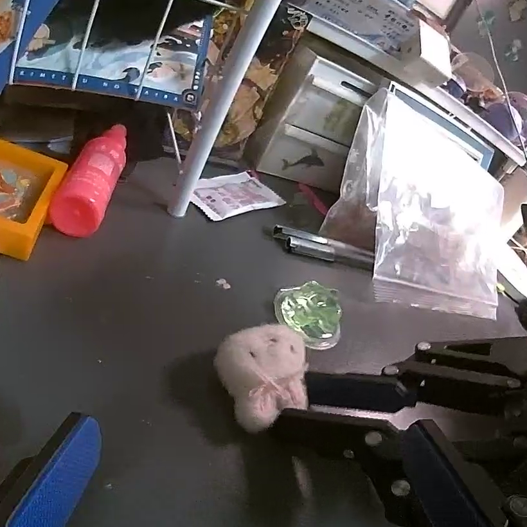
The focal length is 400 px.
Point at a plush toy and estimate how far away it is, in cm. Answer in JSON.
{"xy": [260, 364], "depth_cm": 18.1}
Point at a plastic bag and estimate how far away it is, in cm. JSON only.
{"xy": [439, 204], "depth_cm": 32.2}
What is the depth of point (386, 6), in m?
0.244
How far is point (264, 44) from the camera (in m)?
0.259
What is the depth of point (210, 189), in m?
0.295
